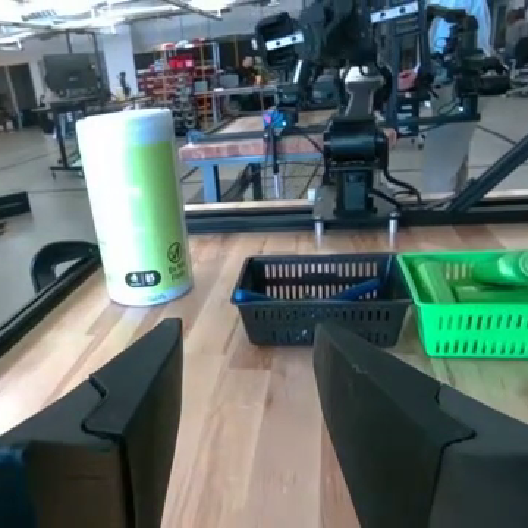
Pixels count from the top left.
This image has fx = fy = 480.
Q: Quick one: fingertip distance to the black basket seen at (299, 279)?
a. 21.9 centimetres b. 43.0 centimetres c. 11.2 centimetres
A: b.
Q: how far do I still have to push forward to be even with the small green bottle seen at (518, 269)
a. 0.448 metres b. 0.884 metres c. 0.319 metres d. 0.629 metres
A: c.
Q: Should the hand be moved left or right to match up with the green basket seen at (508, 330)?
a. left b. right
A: b.
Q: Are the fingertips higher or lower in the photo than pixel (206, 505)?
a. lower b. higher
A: b.
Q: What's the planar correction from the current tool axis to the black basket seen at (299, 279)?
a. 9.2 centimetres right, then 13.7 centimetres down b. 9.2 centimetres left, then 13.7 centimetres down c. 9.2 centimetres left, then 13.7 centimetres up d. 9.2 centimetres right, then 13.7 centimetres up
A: a.
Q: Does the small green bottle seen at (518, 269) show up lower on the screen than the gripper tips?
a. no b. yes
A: a.
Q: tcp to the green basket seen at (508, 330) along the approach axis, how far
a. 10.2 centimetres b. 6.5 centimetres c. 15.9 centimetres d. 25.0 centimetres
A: d.
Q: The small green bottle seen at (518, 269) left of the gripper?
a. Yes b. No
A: b.
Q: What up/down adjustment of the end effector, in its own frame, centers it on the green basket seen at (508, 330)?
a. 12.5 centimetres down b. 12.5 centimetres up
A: a.
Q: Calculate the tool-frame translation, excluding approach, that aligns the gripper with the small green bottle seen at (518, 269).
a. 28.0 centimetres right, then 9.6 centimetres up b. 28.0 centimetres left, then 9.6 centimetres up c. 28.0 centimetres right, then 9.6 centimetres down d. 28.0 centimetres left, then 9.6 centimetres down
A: c.
